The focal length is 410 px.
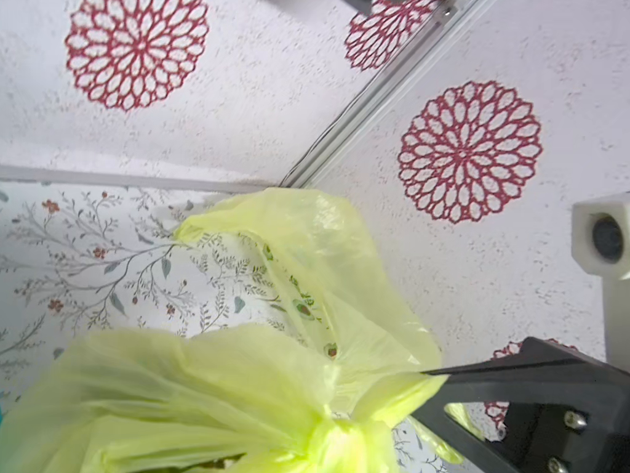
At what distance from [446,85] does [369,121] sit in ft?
0.426

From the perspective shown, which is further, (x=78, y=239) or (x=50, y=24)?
(x=78, y=239)

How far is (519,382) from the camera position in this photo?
0.621ft

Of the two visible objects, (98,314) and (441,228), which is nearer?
(98,314)

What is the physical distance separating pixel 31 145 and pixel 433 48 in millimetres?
625

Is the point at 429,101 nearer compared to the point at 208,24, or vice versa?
the point at 208,24

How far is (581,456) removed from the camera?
0.599 feet

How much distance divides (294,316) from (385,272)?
263mm

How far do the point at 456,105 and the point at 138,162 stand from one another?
0.521m

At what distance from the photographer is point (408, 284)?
817 mm

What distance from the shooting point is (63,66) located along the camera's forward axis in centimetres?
40.2

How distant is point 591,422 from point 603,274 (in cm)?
6.2

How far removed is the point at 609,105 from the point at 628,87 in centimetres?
2.4

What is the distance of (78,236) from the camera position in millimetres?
431

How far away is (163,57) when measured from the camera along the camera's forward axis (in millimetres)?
475

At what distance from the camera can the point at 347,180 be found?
865mm

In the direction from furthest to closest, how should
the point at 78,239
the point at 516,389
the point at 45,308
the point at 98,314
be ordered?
the point at 78,239 → the point at 98,314 → the point at 45,308 → the point at 516,389

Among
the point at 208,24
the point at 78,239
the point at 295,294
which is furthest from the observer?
the point at 295,294

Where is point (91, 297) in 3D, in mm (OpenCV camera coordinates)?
(-238, 60, 398)

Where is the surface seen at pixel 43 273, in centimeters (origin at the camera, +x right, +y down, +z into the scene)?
(-27.7, 3.5, 37.5)

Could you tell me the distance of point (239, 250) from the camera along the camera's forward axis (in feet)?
2.027

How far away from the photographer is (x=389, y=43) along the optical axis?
0.726m

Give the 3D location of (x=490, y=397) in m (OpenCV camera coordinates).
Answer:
(0.073, 0.066, 0.193)
